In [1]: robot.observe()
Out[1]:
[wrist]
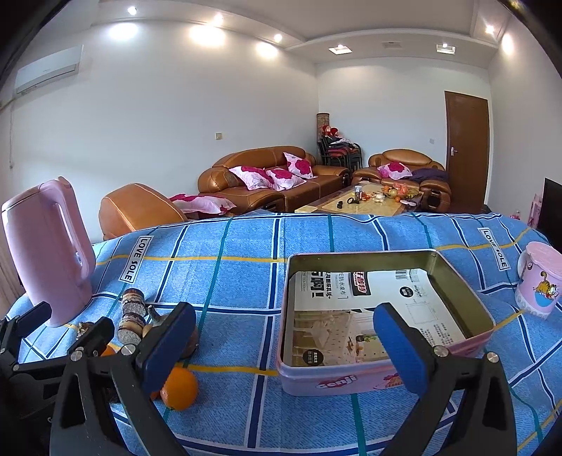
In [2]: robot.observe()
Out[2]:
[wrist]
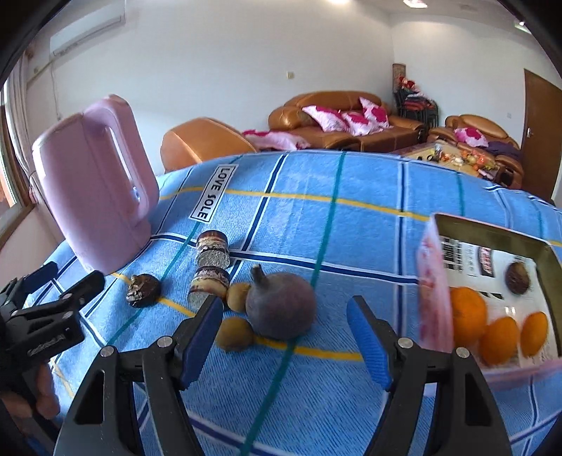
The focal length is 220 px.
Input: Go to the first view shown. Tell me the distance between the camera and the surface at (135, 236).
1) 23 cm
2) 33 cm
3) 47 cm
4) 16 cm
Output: 2
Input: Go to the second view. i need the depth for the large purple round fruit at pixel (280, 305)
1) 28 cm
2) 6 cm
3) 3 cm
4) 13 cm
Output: 4
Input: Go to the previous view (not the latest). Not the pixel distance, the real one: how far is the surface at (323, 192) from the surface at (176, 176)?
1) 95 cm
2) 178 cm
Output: 2
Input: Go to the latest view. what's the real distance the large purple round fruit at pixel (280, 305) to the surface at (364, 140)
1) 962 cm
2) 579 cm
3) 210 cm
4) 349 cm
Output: 3
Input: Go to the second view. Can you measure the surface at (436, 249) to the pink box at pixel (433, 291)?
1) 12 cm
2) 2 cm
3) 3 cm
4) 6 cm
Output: 3
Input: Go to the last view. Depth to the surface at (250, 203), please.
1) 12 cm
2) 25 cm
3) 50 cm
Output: 2
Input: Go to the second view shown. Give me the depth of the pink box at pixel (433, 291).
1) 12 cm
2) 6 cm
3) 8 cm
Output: 1
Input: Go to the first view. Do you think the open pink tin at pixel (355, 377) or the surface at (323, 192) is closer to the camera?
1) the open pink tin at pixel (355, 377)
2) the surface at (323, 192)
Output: 1
